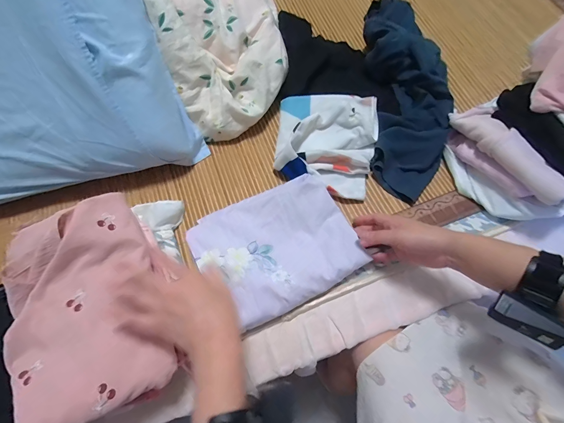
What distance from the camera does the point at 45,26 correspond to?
1.416 feet

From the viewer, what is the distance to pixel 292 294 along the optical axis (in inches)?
17.82

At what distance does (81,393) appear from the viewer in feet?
1.136

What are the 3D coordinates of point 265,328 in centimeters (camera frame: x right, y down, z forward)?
(-2.7, 18.5, 46.4)

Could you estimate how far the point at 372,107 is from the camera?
1.929ft

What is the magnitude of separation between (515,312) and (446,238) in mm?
107

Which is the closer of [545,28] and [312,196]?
[312,196]

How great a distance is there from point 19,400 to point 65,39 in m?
0.484

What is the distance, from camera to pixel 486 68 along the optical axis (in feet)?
2.193

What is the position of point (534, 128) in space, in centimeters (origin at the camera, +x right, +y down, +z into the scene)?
(40.2, -13.1, 46.6)

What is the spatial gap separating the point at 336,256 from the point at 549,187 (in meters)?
0.337

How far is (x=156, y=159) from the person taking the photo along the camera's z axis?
0.546 meters

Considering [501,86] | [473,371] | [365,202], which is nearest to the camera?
[473,371]

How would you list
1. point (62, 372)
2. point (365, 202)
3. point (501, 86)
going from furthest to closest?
point (501, 86) → point (365, 202) → point (62, 372)

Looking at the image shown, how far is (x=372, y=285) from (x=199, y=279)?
0.282m

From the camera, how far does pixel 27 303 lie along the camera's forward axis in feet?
1.245

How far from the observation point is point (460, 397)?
401 mm

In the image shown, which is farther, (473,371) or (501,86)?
(501,86)

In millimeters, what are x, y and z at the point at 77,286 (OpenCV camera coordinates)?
(-275, 101, 394)

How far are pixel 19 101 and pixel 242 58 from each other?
381 millimetres

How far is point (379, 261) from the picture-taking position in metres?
0.501

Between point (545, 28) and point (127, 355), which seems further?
point (545, 28)

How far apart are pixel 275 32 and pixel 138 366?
0.628 m
